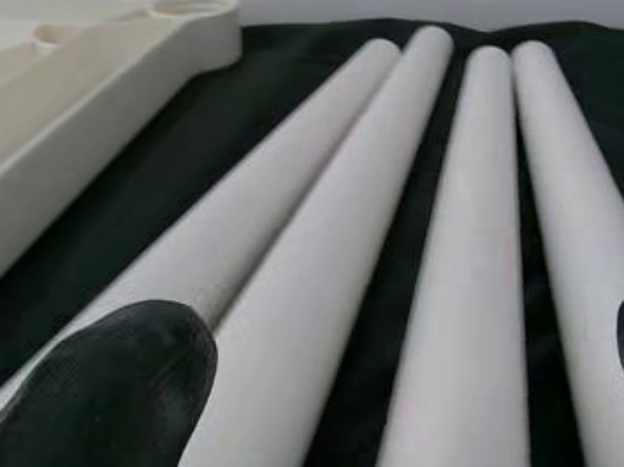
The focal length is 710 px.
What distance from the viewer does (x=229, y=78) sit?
401 mm

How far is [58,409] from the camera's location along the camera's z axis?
6.8 cm

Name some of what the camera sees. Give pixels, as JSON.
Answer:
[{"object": "legs", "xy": [464, 290]}]

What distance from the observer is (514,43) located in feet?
1.419

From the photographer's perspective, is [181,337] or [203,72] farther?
[203,72]

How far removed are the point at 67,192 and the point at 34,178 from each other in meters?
0.019

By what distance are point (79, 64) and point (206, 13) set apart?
0.303 ft

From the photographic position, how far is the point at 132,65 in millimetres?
337

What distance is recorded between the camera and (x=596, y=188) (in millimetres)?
240

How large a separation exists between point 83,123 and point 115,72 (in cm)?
4.9

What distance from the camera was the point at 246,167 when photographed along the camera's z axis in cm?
26.6

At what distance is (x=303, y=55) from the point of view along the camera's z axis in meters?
0.428

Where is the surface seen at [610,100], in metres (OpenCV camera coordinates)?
(0.158, -0.070, 0.366)

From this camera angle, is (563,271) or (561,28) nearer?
(563,271)

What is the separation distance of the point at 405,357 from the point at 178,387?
3.95 inches

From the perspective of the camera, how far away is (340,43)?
1.442 ft

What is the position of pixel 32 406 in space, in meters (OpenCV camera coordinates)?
(-0.027, 0.017, 0.069)

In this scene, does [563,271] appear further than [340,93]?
No
